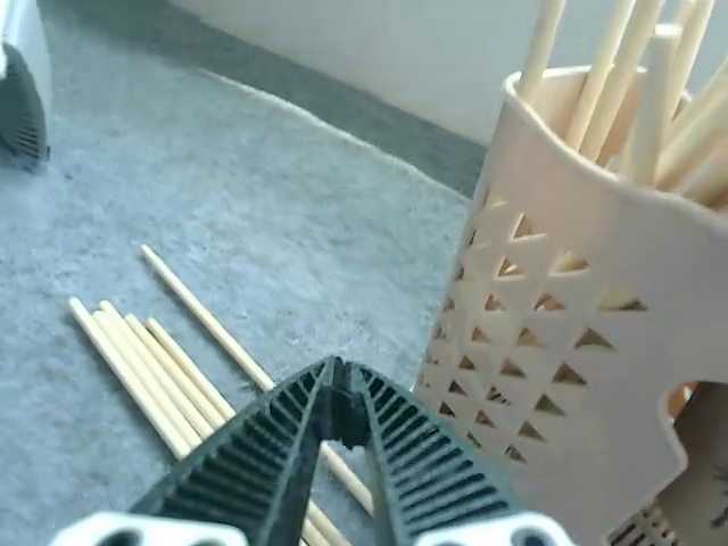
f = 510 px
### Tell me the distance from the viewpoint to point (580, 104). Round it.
Close to 16 centimeters.

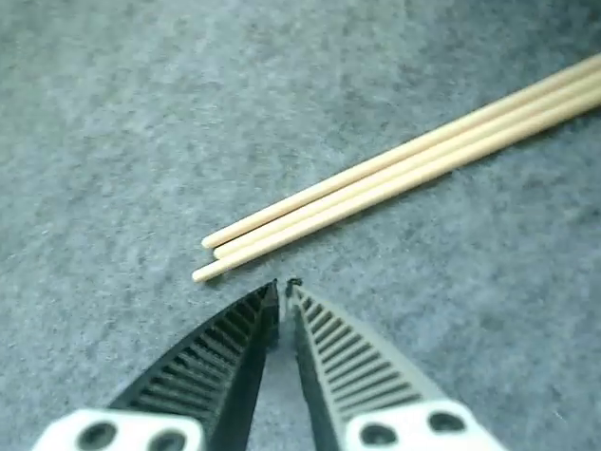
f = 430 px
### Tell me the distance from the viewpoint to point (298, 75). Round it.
Close to 18 centimeters.

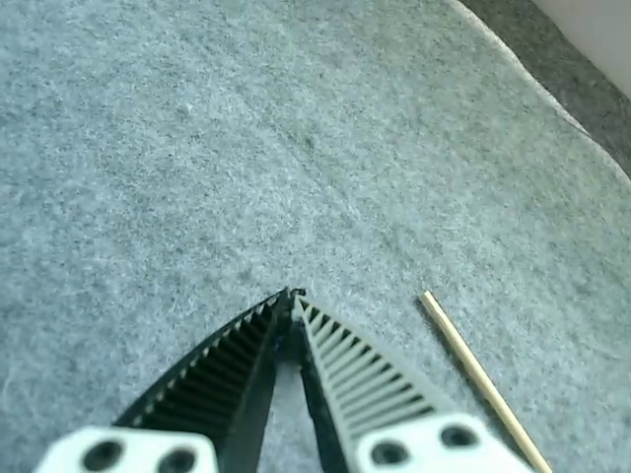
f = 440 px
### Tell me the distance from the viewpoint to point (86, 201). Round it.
Close to 17 centimeters.

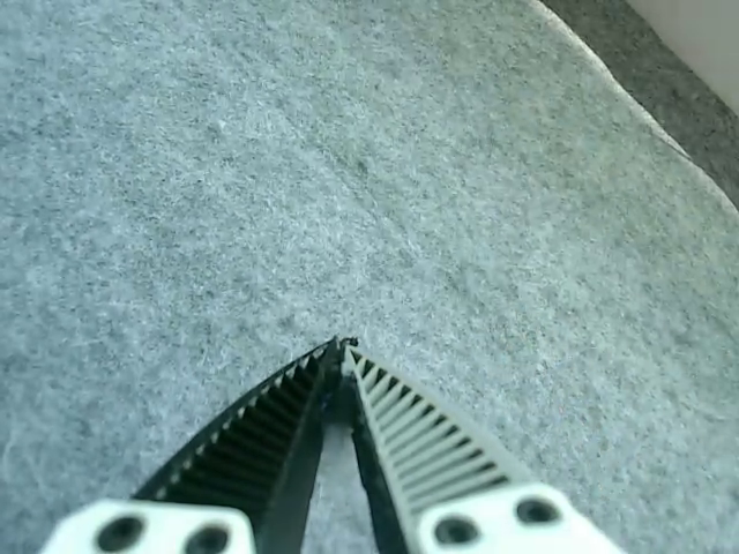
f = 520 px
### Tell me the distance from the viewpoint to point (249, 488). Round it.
Close to 9 centimeters.

